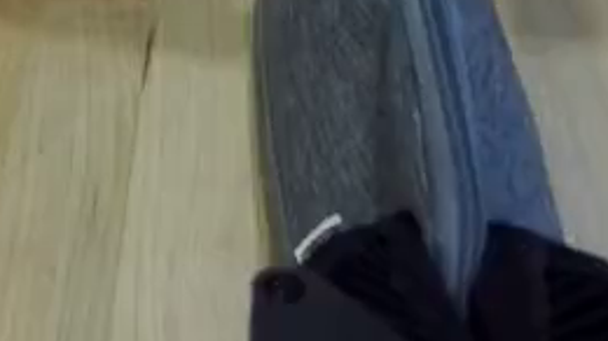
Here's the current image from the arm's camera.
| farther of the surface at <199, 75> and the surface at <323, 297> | The surface at <199, 75> |
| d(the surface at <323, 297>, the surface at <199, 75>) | 0.20 m |
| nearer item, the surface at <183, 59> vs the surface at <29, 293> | The surface at <29, 293> |
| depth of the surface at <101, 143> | 0.30 m |
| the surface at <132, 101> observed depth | 0.31 m |
